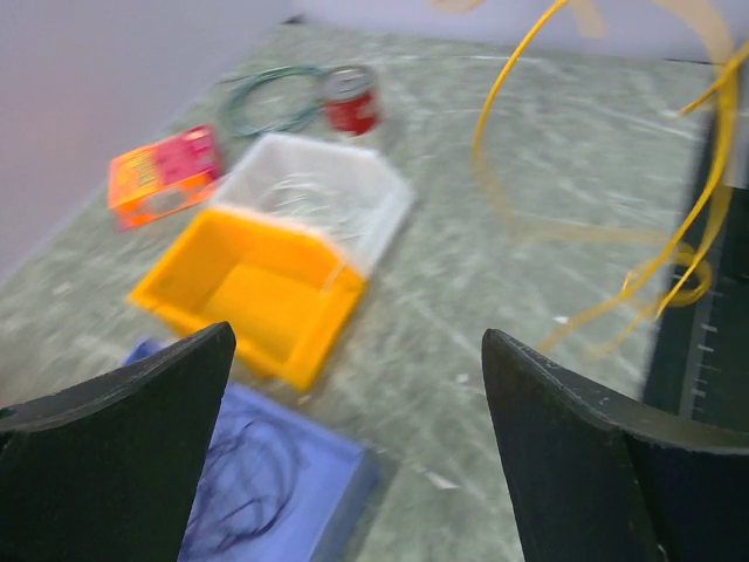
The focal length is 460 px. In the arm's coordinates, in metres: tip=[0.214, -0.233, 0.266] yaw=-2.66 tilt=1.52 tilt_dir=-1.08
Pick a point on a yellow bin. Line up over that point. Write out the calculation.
Yellow bin: at (287, 293)
Where the gripper would land: (427, 502)
Offset right in the picture ≈ -0.135 m
Offset up in the picture ≈ 0.205 m
Picture right, in the arm's axes = (cos(yaw), sin(yaw)) = (cos(-2.66), sin(-2.66)) = (-0.886, -0.463)
Picture up, in the arm's axes = (-sin(yaw), cos(yaw)) = (0.463, -0.886)
Move = offset right · picture right + offset up · picture up = -0.135 · (-0.886, -0.463) + 0.205 · (0.463, -0.886) = (0.215, -0.119) m
Goal = tip + move = (0.214, -0.233) + (0.215, -0.119) = (0.429, -0.352) m
Distance to move = √(0.215² + (-0.119)²) = 0.246 m
Lined up to begin with (within 0.02 m)? 0.246 ≥ 0.02, so no
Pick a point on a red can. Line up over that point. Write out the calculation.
Red can: at (349, 87)
Where the gripper would land: (427, 502)
Offset right in the picture ≈ -0.053 m
Offset up in the picture ≈ 0.406 m
Picture right, in the arm's axes = (cos(yaw), sin(yaw)) = (cos(-2.66), sin(-2.66)) = (-0.886, -0.463)
Picture up, in the arm's axes = (-sin(yaw), cos(yaw)) = (0.463, -0.886)
Move = offset right · picture right + offset up · picture up = -0.053 · (-0.886, -0.463) + 0.406 · (0.463, -0.886) = (0.235, -0.335) m
Goal = tip + move = (0.214, -0.233) + (0.235, -0.335) = (0.449, -0.568) m
Distance to move = √(0.235² + (-0.335)²) = 0.409 m
Lined up to begin with (within 0.02 m)? 0.409 ≥ 0.02, so no
